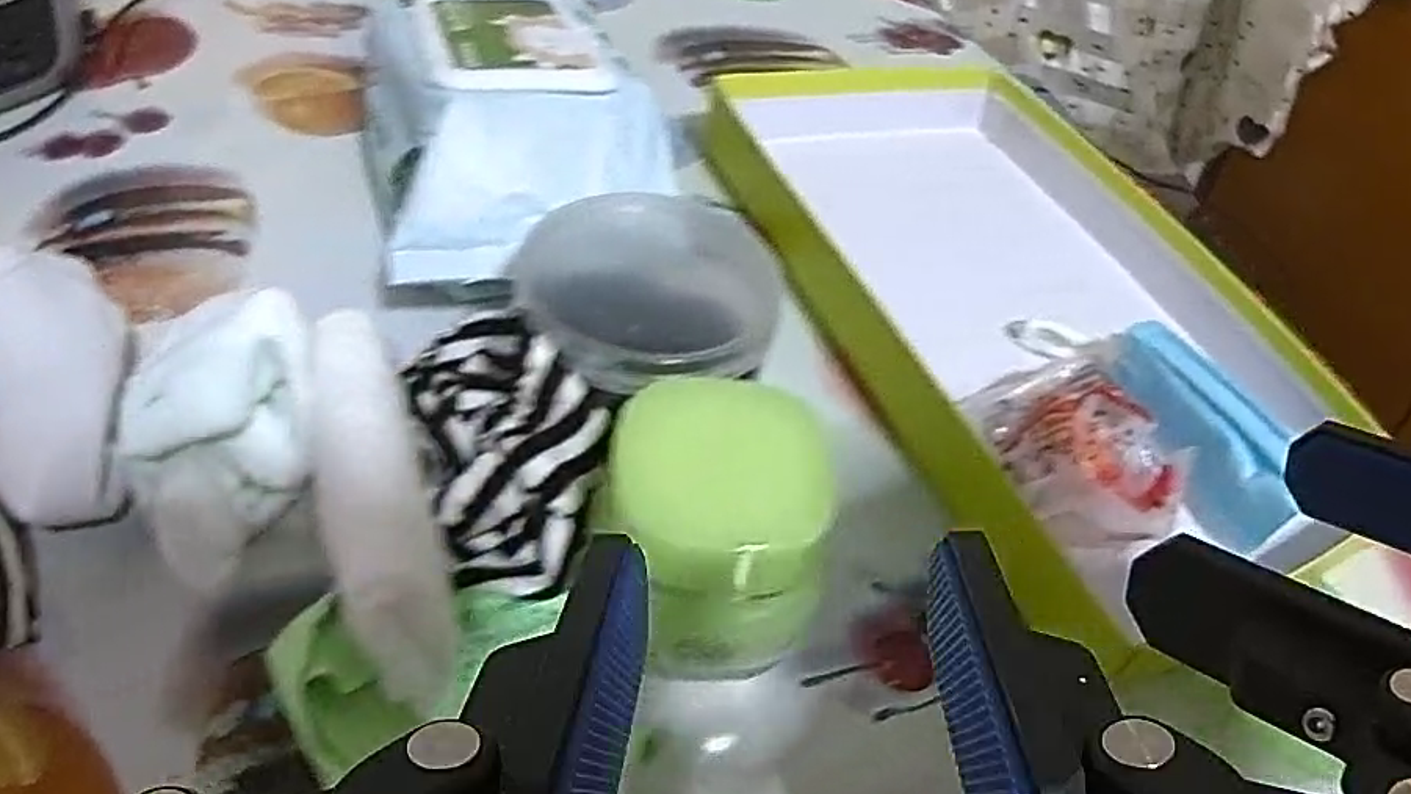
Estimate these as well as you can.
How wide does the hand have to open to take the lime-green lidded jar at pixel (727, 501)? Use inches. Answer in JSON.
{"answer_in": 1.9}
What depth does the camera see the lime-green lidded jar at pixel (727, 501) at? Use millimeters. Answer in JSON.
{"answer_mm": 194}
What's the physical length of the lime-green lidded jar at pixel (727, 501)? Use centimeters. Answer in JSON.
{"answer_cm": 7.0}
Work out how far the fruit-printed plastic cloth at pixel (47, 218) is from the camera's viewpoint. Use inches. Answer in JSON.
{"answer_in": 11.7}
